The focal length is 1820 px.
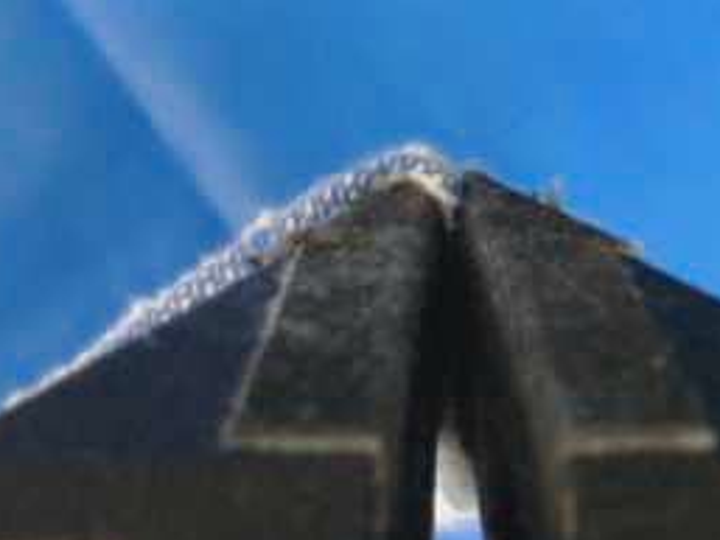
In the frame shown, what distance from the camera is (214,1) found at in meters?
0.31

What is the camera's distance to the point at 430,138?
0.31 metres

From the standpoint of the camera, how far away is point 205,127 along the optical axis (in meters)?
0.31

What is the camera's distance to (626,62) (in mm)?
317

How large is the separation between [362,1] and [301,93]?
20mm

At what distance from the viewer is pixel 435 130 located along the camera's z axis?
31.2 centimetres

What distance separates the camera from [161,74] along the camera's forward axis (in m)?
0.31

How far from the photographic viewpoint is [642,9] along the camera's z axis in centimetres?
31.9

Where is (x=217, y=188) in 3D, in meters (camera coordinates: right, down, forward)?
(-0.024, -0.014, 0.307)

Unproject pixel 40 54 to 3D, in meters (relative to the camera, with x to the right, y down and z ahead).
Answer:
(-0.054, -0.037, 0.310)

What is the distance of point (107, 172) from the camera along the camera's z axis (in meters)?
0.31

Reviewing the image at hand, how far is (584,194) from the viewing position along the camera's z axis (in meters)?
0.31

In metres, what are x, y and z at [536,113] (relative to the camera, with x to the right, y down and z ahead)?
(0.031, -0.027, 0.314)
